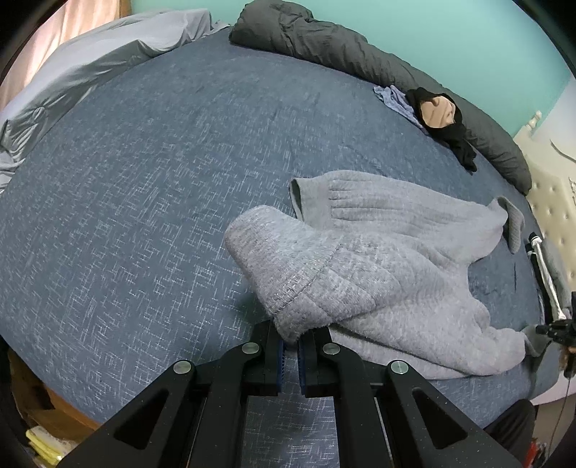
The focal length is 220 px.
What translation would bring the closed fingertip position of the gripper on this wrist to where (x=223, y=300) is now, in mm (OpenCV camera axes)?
(-60, 16, 65)

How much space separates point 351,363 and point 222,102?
1.485 ft

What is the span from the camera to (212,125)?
0.31 metres

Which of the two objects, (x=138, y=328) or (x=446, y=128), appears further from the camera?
(x=446, y=128)

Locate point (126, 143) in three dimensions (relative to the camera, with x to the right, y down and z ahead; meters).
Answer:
(-0.247, -0.157, 0.246)

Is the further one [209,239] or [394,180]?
[394,180]

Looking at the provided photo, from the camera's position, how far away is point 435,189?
0.41 metres

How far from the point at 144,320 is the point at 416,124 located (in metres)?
0.84

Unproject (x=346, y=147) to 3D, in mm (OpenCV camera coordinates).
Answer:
(108, -182, 373)

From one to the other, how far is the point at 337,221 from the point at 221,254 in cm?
14.8

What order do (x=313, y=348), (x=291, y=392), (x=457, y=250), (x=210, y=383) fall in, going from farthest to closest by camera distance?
(x=457, y=250)
(x=291, y=392)
(x=313, y=348)
(x=210, y=383)

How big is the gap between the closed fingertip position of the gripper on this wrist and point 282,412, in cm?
12.2

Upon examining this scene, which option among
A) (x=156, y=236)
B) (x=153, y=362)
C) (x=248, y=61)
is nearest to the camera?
(x=153, y=362)

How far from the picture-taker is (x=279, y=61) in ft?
1.79

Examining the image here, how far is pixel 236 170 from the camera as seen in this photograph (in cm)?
27.4

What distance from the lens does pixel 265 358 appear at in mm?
78

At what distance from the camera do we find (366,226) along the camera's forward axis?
0.28 metres

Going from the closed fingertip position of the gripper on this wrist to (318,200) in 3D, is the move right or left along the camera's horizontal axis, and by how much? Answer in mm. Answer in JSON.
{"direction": "right", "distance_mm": 37}

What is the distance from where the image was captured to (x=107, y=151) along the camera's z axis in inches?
8.98

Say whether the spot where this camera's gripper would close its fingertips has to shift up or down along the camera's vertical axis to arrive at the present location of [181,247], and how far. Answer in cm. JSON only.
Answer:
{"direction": "up", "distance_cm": 3.3}

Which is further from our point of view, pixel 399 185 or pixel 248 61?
pixel 248 61

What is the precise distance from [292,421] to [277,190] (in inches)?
10.26

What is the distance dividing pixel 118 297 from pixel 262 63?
2.324 ft

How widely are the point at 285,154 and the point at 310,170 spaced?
0.149ft

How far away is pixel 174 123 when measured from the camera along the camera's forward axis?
0.29 meters

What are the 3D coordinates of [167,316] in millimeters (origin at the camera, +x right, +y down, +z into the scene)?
(-109, 64, 172)

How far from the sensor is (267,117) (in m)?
0.36
